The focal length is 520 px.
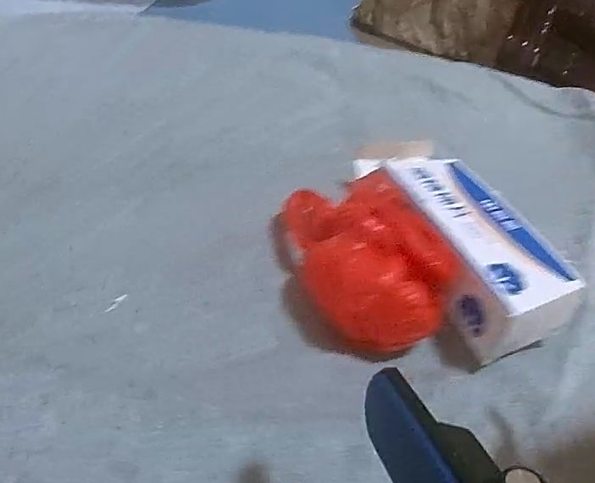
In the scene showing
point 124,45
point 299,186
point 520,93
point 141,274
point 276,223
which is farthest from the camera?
point 520,93

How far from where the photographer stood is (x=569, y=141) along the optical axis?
1.277 feet

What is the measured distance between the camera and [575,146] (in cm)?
38.5

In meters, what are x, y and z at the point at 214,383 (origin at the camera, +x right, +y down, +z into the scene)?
(-0.029, 0.051, 0.183)

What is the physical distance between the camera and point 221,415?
0.17 meters

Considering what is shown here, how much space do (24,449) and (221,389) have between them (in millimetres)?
73

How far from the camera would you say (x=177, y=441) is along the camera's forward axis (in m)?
0.16

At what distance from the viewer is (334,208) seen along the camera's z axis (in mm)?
220

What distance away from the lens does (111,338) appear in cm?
18.6

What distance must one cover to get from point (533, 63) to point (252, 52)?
3.398 feet

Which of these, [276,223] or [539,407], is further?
[276,223]

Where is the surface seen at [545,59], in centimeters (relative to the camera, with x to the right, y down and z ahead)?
(64.2, -43.6, 114.5)

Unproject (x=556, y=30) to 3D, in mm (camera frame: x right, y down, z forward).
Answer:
(714, -534, 1179)

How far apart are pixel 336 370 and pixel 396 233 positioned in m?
0.06

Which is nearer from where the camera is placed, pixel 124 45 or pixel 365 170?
pixel 365 170

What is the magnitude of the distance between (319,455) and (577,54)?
1.60 m

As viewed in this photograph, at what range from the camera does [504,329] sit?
191 millimetres

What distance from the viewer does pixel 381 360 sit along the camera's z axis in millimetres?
206

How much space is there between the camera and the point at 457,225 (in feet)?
0.72

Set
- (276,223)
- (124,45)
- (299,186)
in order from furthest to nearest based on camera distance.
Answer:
(124,45), (299,186), (276,223)

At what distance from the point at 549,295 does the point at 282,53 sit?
26.8 cm

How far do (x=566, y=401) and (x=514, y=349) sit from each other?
3.9cm

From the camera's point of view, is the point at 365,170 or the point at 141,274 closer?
the point at 141,274
